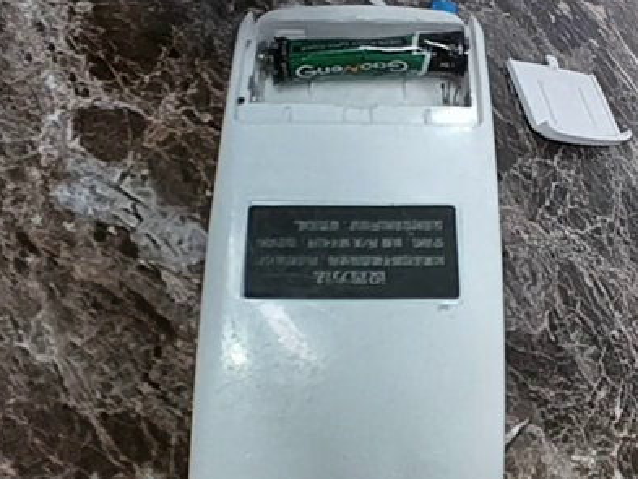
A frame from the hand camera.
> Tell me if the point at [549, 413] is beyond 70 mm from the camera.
yes
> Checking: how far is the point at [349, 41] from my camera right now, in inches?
approximately 4.6 in
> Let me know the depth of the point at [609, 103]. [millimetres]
approximately 204 mm
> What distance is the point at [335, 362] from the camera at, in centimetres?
approximately 9.0 cm
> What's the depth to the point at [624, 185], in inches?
approximately 7.3 in
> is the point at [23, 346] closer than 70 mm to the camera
no
